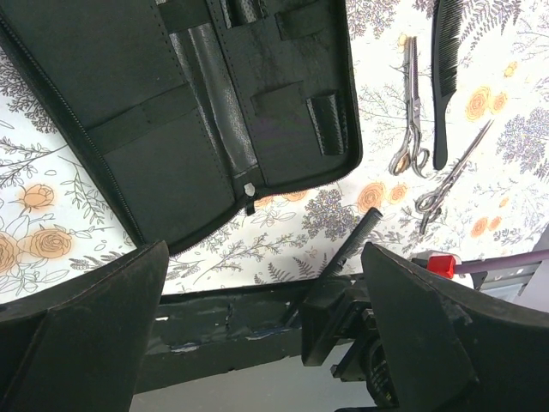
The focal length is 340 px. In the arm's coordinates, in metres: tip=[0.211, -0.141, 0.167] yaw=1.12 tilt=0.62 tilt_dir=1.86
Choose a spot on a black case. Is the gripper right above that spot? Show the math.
Black case: pixel (197, 107)
Where the gripper would land: (181, 159)
Offset right in the image ≈ 0.017 m
Offset up in the image ≈ 0.037 m
Image right, in the arm's axes = (cos(yaw), sin(yaw)) = (cos(1.12), sin(1.12)) = (0.436, 0.900)
Image up, in the arm's axes = (-sin(yaw), cos(yaw)) = (-0.900, 0.436)
Move = offset right * image right + offset up * image up = 0.017 * (0.436, 0.900) + 0.037 * (-0.900, 0.436) = (-0.026, 0.031) m
New position = tip + move = (0.211, -0.141) + (-0.026, 0.031) = (0.185, -0.110) m
Distance to move = sqrt((-0.026)^2 + 0.031^2) = 0.040 m
Lined up (within 0.02 m)? 0.040 >= 0.02, so no
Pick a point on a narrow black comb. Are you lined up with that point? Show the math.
Narrow black comb: pixel (447, 17)
Where the gripper would land: (181, 159)
Offset right in the image ≈ 0.266 m
Offset up in the image ≈ 0.103 m
Image right, in the arm's axes = (cos(yaw), sin(yaw)) = (cos(1.12), sin(1.12)) = (0.436, 0.900)
Image up, in the arm's axes = (-sin(yaw), cos(yaw)) = (-0.900, 0.436)
Move = offset right * image right + offset up * image up = 0.266 * (0.436, 0.900) + 0.103 * (-0.900, 0.436) = (0.023, 0.284) m
New position = tip + move = (0.211, -0.141) + (0.023, 0.284) = (0.234, 0.143) m
Distance to move = sqrt(0.023^2 + 0.284^2) = 0.285 m
Lined up (within 0.02 m)? 0.285 >= 0.02, so no
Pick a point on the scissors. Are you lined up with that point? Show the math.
Scissors: pixel (427, 203)
Where the gripper would land: (181, 159)
Offset right in the image ≈ 0.314 m
Offset up in the image ≈ -0.109 m
Image right, in the arm's axes = (cos(yaw), sin(yaw)) = (cos(1.12), sin(1.12)) = (0.436, 0.900)
Image up, in the arm's axes = (-sin(yaw), cos(yaw)) = (-0.900, 0.436)
Move = offset right * image right + offset up * image up = 0.314 * (0.436, 0.900) + (-0.109) * (-0.900, 0.436) = (0.235, 0.235) m
New position = tip + move = (0.211, -0.141) + (0.235, 0.235) = (0.446, 0.094) m
Distance to move = sqrt(0.235^2 + 0.235^2) = 0.332 m
Lined up (within 0.02 m)? 0.332 >= 0.02, so no
